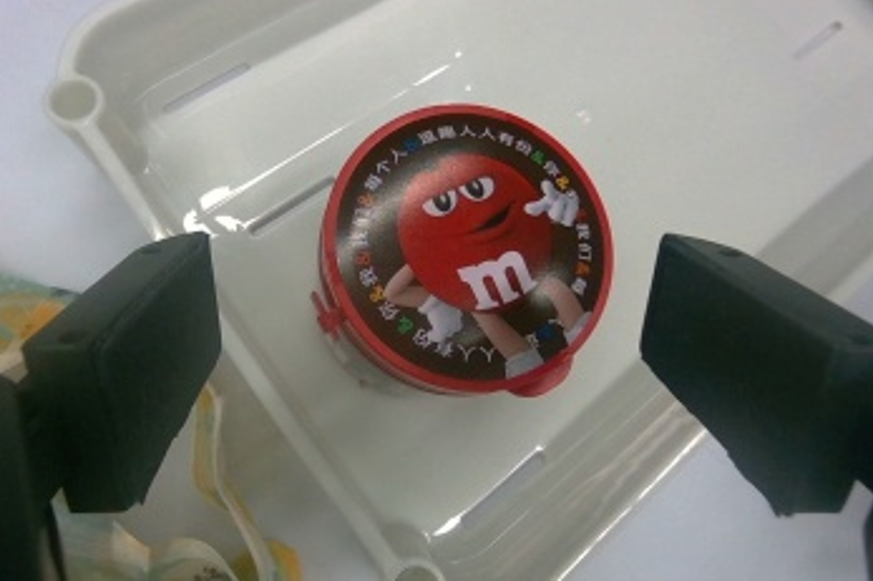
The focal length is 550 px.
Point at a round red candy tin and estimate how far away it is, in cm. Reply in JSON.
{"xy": [466, 247], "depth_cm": 11.4}
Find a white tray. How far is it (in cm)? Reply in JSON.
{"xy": [725, 91], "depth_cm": 23.2}
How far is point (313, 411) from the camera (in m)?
0.178
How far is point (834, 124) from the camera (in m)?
0.236
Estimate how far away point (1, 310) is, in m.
0.159
